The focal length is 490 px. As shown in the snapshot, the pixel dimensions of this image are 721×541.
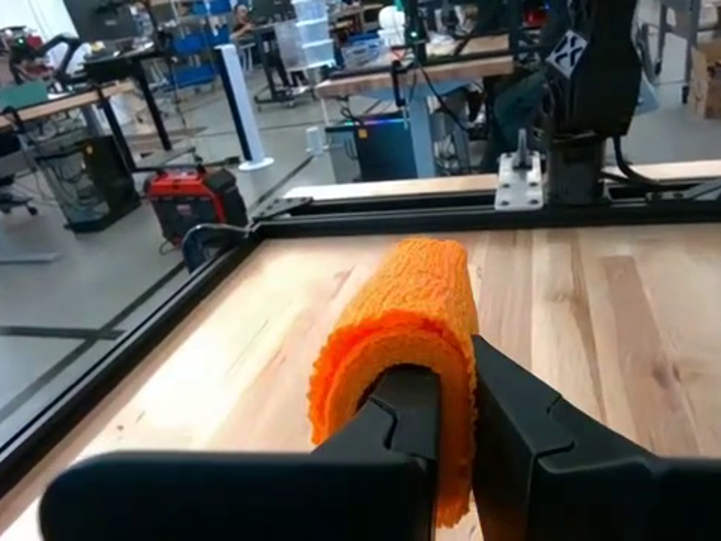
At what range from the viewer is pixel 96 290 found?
8.760ft

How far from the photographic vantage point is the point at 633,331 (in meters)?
0.336

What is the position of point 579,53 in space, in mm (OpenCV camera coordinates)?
(187, -185, 401)

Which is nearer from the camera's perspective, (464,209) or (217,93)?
(464,209)

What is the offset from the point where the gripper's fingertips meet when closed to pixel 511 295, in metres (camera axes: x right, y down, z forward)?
(0.110, 0.001, 0.297)

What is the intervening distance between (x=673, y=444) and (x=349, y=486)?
0.942 ft

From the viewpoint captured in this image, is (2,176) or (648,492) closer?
(648,492)

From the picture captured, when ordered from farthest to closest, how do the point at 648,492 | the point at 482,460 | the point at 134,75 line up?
the point at 134,75 → the point at 482,460 → the point at 648,492

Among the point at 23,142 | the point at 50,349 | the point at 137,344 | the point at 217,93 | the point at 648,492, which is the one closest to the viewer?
the point at 648,492

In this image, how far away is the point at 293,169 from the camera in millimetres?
3825

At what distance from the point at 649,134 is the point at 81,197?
3867 millimetres

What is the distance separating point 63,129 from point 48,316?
172.0 cm

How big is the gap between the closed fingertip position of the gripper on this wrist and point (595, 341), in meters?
0.273

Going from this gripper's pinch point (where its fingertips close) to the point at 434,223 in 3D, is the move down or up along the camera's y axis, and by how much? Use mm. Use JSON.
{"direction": "up", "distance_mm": 73}

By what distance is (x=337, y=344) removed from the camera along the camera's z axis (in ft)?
0.290

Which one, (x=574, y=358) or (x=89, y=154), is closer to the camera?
(x=574, y=358)

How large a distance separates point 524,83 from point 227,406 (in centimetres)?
208.6

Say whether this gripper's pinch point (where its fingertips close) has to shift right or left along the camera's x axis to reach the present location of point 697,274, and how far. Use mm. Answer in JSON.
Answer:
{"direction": "right", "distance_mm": 259}

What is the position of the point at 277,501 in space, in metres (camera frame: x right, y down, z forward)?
(-0.006, 0.017, 0.036)

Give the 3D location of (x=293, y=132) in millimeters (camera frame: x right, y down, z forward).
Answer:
(-648, -1357, 4878)

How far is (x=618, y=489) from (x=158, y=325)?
464 mm

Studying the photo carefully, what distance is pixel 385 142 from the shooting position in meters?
2.301

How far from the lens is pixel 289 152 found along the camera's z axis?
169.08 inches

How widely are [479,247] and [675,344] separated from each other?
21.3cm

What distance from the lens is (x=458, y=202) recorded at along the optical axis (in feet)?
1.874

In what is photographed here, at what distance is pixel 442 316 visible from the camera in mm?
87

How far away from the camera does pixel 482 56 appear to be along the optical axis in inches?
74.26
